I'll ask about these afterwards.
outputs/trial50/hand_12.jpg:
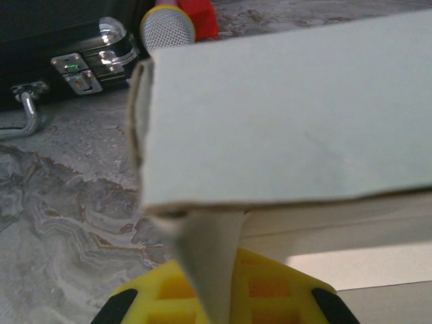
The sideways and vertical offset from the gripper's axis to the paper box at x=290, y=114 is 11 millimeters right and 60 millimeters up.
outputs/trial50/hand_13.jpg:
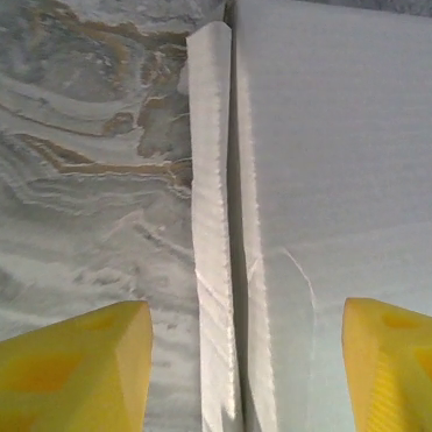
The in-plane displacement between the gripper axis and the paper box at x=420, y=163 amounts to 60 millimeters right and 2 millimeters up.
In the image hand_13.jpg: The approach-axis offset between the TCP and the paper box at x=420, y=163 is 70 millimeters.
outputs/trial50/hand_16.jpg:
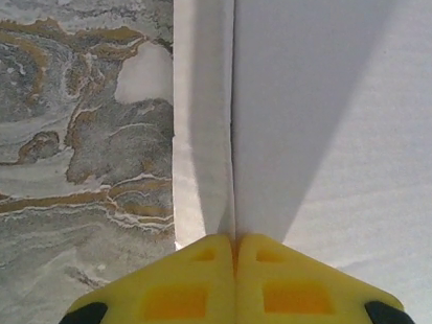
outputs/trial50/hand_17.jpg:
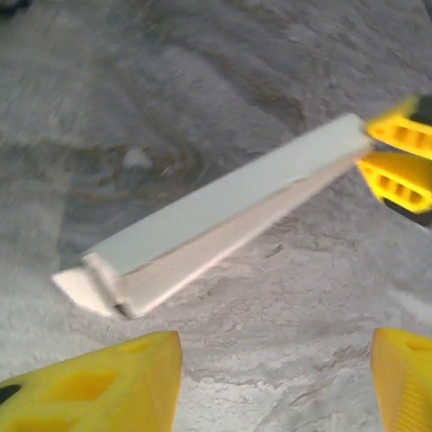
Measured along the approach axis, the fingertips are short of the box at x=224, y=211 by 80 millimeters.
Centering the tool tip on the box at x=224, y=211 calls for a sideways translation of 23 millimeters left.
